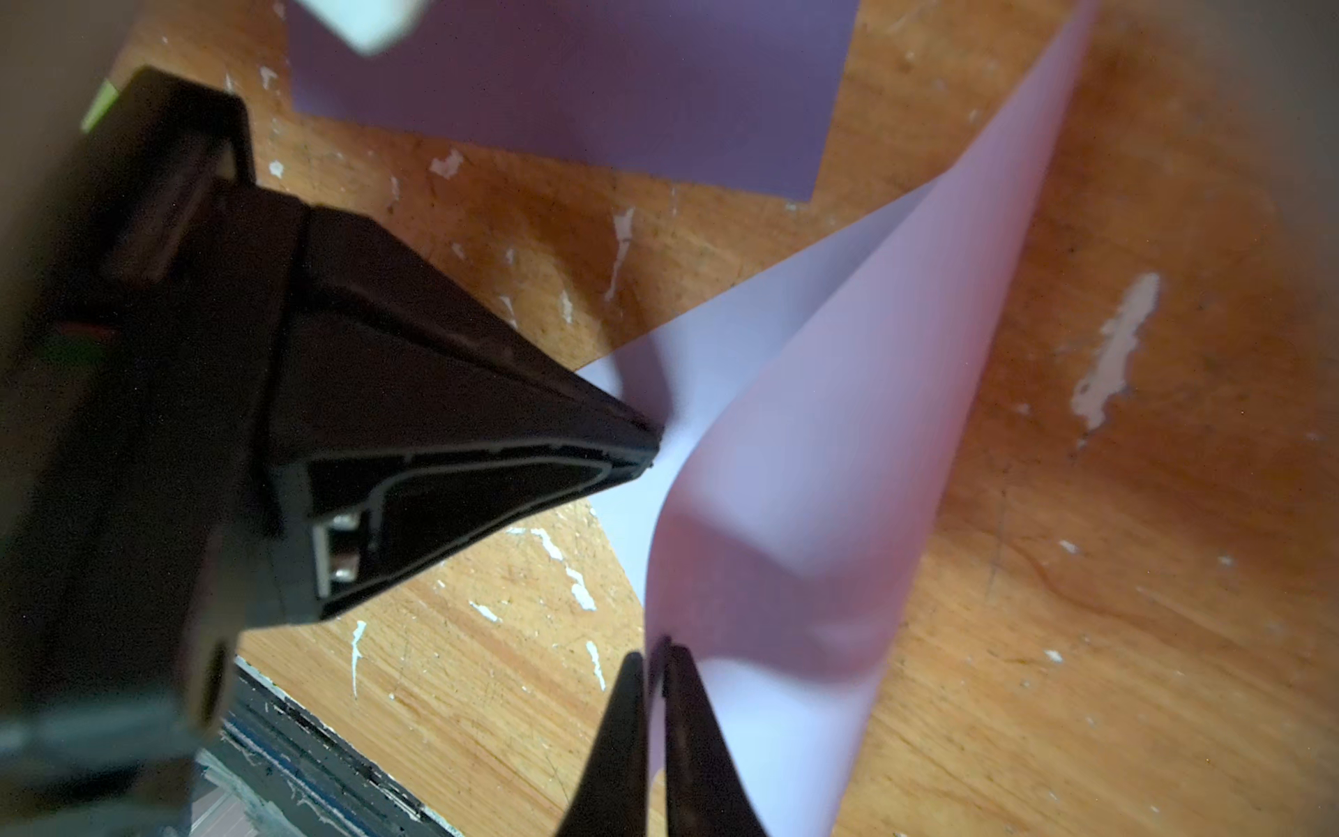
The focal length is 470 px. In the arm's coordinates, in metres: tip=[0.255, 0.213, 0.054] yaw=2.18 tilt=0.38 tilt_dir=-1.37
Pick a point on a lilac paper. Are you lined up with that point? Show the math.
Lilac paper: pixel (671, 88)
Going straight down, the gripper lands at: (710, 553)
Offset right in the image ≈ -0.013 m
Offset up in the image ≈ 0.108 m
Image right, in the arm's axes = (cos(yaw), sin(yaw)) = (cos(2.18), sin(2.18)) = (-0.572, 0.820)
Image up, in the arm's axes = (-sin(yaw), cos(yaw)) = (-0.820, -0.572)
Move = offset right × image right + offset up × image up = -0.013 × (-0.572, 0.820) + 0.108 × (-0.820, -0.572) = (-0.081, -0.072) m
New position = tip + move = (0.255, 0.213) + (-0.081, -0.072) = (0.174, 0.141) m
Distance to move = √((-0.081)² + (-0.072)²) = 0.108 m
Lined up (within 0.02 m)? 0.108 ≥ 0.02, so no
